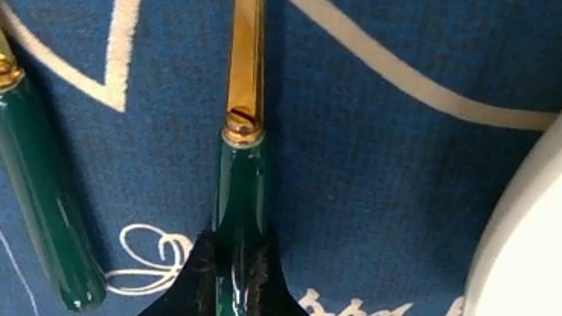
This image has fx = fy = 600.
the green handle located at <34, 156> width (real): 1.3 cm
